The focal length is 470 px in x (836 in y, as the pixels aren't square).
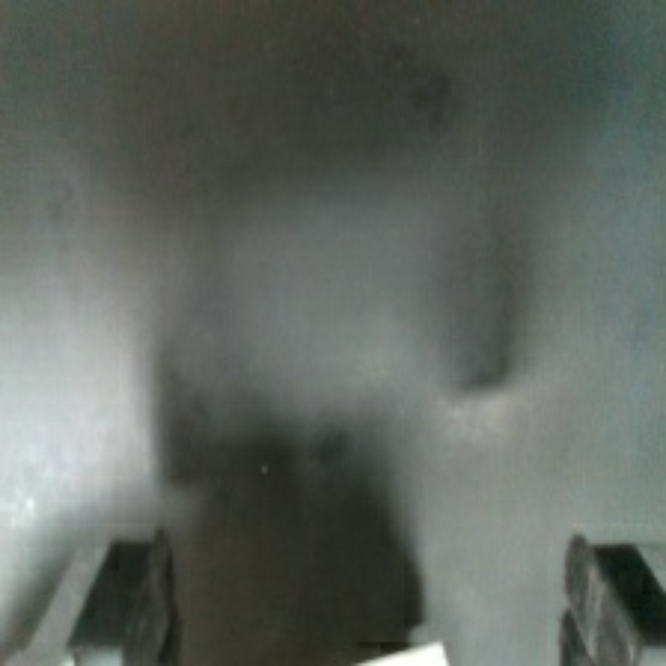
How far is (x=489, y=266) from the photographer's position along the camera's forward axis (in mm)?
94

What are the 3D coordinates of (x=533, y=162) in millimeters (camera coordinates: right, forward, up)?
(37, 90, 18)

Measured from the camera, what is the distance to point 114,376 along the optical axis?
0.291 ft

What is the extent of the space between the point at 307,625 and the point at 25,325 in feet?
0.219

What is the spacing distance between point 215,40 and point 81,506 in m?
0.058

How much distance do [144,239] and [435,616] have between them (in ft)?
0.262

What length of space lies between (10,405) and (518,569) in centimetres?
10.9

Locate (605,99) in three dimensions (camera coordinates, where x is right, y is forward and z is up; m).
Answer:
(0.051, 0.089, 0.024)

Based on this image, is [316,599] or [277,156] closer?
[277,156]

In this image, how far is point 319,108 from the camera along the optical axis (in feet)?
0.271

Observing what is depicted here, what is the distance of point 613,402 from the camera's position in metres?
0.105

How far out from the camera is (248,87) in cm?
8.0

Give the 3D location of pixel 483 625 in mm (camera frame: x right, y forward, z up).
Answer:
(35, 115, -41)

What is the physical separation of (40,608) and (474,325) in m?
0.096

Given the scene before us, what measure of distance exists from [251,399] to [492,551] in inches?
2.35

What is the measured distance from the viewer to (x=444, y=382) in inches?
3.87

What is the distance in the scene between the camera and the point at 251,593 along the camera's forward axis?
104 millimetres

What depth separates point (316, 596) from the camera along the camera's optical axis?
106mm

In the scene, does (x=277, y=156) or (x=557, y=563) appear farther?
(x=557, y=563)

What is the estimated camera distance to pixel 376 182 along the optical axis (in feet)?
0.285

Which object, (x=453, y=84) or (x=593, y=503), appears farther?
(x=593, y=503)
